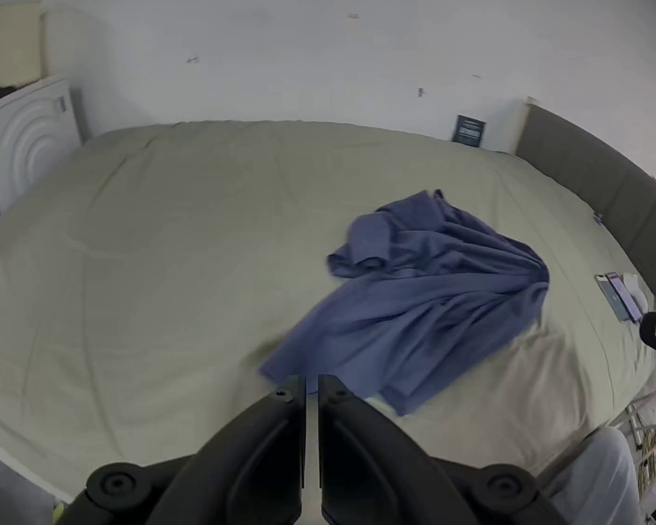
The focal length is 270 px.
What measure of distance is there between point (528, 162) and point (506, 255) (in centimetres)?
102.8

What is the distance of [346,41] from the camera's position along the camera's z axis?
0.828m

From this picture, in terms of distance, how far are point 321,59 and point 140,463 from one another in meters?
1.243

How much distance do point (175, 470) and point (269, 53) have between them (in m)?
1.197

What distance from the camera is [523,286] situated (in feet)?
1.169

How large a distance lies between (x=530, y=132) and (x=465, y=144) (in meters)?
0.357

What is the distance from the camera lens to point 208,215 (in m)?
0.425

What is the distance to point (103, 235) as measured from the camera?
356mm

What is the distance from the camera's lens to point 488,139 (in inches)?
45.33

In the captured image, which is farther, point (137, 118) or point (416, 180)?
point (137, 118)

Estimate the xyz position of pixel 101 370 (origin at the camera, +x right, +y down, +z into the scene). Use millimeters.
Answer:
(-252, 122, 210)

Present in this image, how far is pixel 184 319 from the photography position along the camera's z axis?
0.280m

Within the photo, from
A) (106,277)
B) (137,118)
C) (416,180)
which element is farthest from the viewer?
(137,118)

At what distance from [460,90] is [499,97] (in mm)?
240

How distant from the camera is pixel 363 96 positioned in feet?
3.263

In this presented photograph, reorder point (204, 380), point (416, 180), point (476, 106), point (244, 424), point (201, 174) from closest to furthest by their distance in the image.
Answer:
point (244, 424), point (204, 380), point (201, 174), point (416, 180), point (476, 106)

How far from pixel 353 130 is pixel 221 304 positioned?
2.718 ft

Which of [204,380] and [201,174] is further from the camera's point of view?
[201,174]

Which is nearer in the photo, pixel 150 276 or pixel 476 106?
pixel 150 276

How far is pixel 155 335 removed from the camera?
0.258m

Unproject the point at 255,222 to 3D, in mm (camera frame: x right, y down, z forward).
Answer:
(-118, -66, 425)

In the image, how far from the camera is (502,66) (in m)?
0.879

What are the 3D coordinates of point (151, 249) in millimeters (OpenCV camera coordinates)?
(-270, -20, 351)
